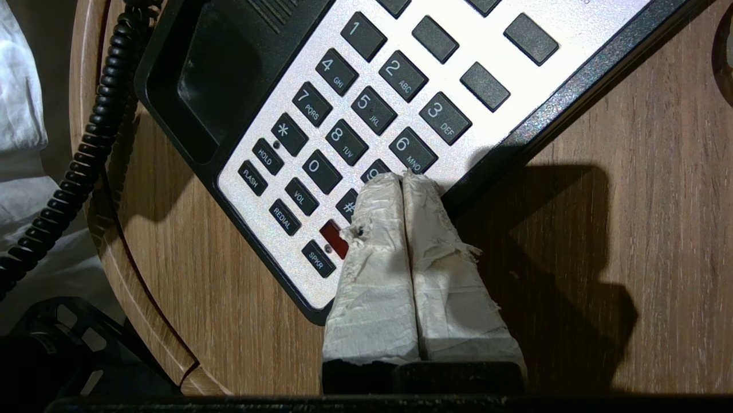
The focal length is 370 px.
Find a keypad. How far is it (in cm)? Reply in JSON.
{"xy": [342, 136], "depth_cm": 12.9}
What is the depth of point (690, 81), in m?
0.127
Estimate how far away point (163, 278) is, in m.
0.224
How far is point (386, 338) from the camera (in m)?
0.070
